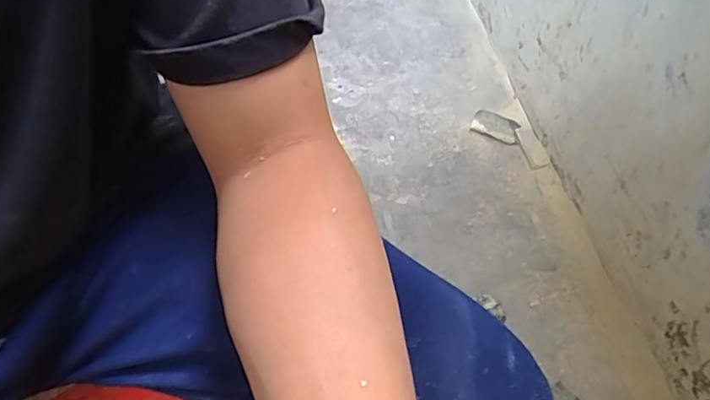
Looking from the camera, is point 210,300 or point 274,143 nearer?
point 274,143

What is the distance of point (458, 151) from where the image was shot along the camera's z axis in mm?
1204

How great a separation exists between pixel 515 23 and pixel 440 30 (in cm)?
30.3

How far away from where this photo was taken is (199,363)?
1.044ft

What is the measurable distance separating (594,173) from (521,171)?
0.721 ft

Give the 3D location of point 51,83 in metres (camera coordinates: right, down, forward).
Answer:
(-0.135, -0.052, 0.255)

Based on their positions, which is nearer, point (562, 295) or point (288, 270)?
point (288, 270)

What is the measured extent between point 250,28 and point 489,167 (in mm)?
981

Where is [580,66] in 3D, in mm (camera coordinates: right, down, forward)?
(441, -260, 987)

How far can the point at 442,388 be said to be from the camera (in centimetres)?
23.8

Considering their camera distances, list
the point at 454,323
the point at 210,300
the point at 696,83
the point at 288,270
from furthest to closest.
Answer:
the point at 696,83, the point at 210,300, the point at 454,323, the point at 288,270

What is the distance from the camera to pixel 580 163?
3.293ft

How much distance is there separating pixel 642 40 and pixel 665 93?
0.323ft

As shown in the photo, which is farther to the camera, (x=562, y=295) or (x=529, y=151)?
(x=529, y=151)

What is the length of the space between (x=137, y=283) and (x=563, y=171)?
0.935 meters

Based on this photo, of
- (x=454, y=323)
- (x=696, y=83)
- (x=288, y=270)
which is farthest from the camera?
(x=696, y=83)

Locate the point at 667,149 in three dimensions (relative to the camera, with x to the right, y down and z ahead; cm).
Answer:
(46.5, -7.5, 73.3)

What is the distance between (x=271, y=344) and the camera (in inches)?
8.54

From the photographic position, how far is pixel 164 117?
41.9 cm

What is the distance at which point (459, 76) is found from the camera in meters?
1.416

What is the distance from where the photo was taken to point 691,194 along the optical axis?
685mm

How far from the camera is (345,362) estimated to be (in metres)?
0.206

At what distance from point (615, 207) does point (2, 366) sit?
86.7 centimetres
